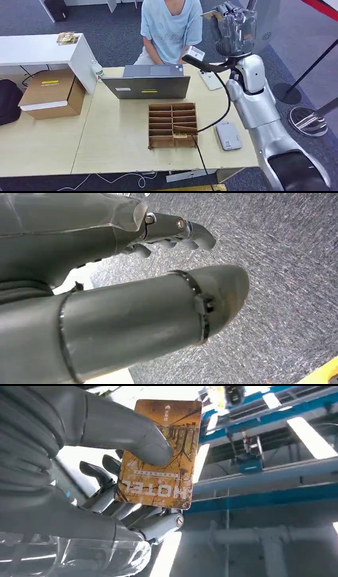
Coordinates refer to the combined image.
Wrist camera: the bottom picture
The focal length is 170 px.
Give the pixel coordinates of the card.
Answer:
[159, 474]

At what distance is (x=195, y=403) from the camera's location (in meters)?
0.13
